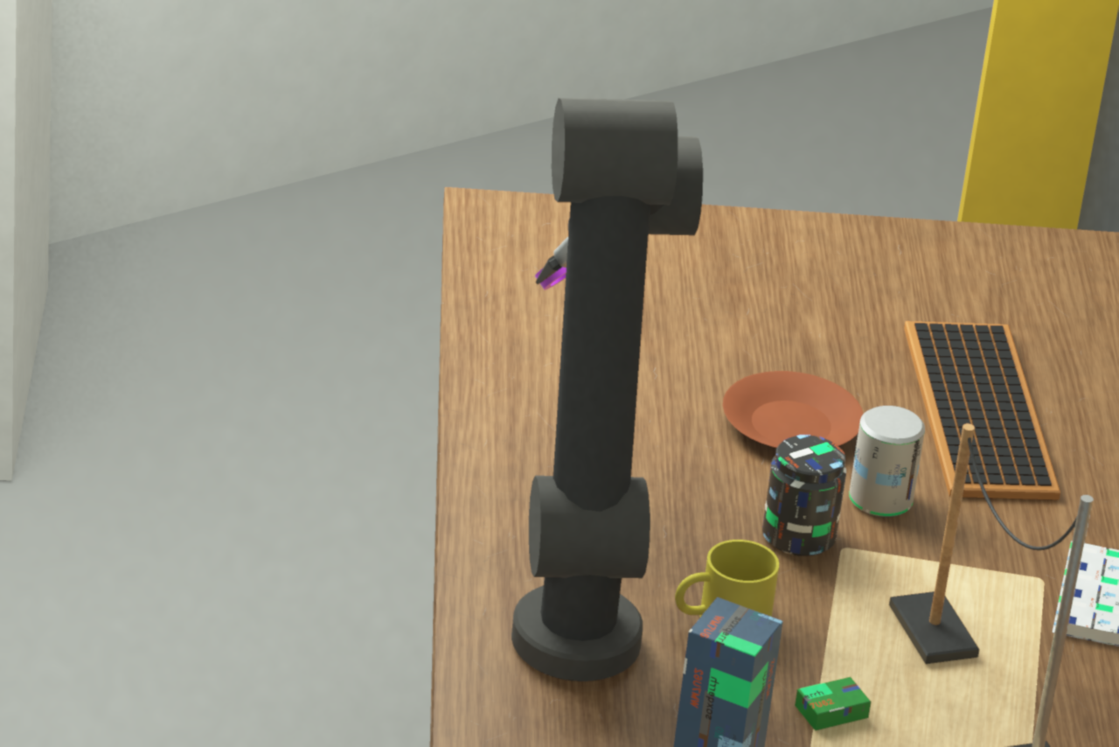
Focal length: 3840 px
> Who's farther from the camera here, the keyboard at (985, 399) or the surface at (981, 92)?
the surface at (981, 92)
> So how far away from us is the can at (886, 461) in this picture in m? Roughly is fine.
4.4 meters
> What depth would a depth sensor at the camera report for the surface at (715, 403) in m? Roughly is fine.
4.6 meters
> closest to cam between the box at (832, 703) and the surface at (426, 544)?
the box at (832, 703)
